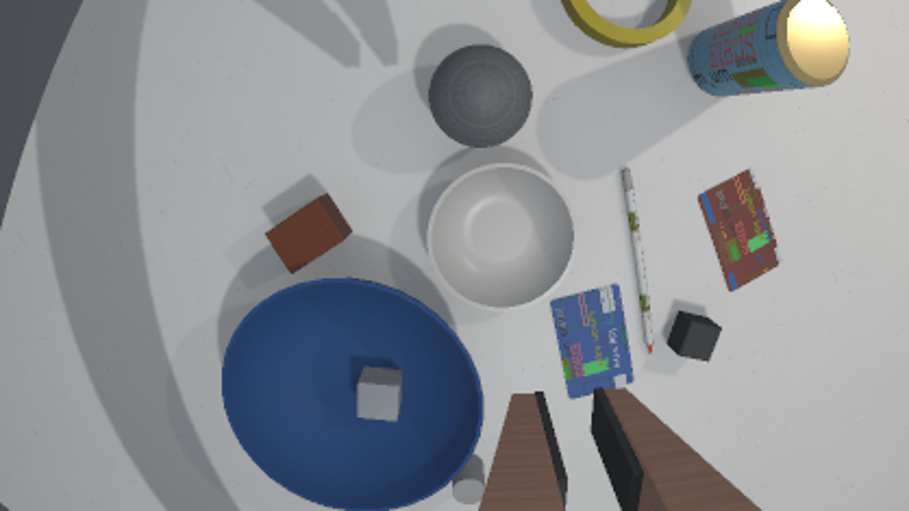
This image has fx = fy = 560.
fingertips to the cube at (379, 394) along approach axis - 0.226 m
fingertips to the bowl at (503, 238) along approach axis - 0.259 m
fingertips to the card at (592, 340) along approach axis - 0.261 m
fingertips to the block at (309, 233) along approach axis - 0.227 m
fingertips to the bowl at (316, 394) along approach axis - 0.253 m
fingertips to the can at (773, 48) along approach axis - 0.144 m
